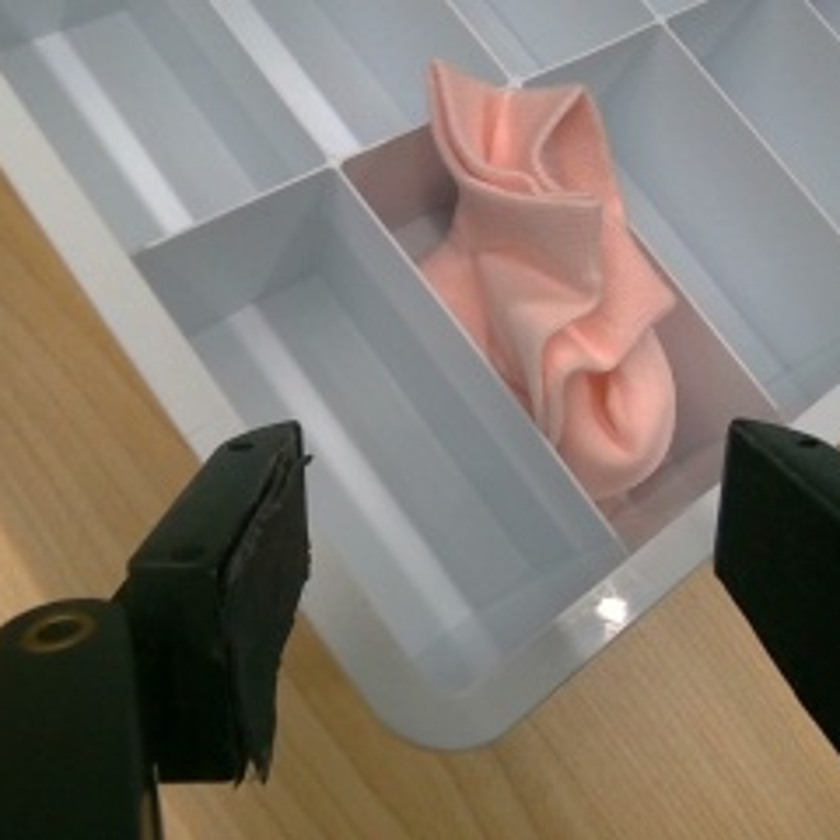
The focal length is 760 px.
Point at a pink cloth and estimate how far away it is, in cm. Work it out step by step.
Position in the image: (568, 295)
Endpoints: (464, 74), (629, 487)
Apparent size = √((629 - 464)² + (487 - 74)²) = 445 px
True size ≈ 11.0 cm
Distance = focal length × true size / apparent size = 760 × 11.0 / 445 = 18.8 cm
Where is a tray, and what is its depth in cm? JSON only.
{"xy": [110, 246], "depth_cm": 13.4}
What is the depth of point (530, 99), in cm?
18.4
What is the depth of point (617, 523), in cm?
19.0
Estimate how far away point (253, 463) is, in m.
0.09
